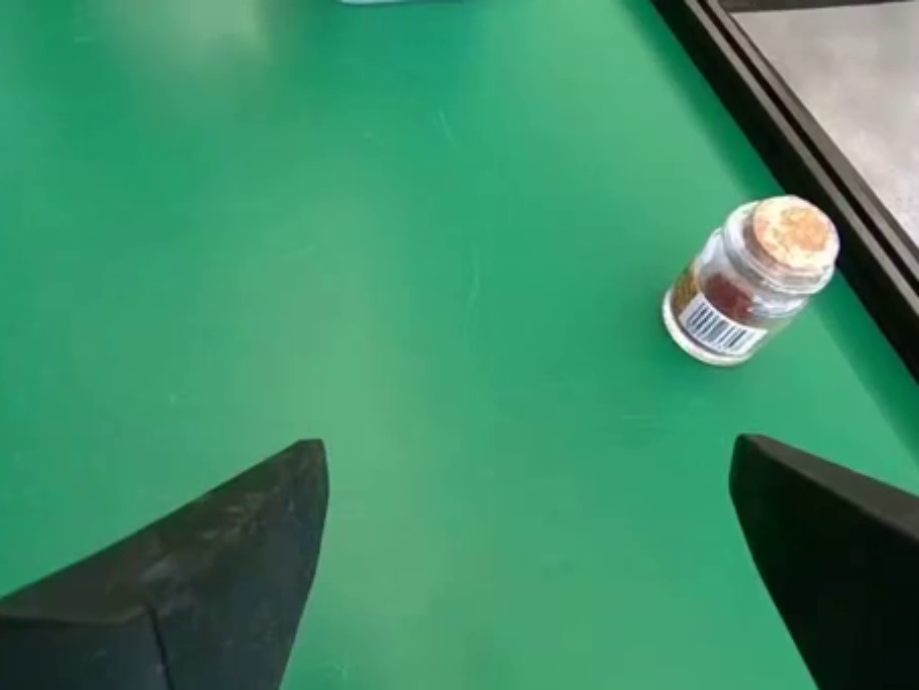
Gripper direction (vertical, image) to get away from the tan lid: down.
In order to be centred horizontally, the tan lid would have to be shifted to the left.
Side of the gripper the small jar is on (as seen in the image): right
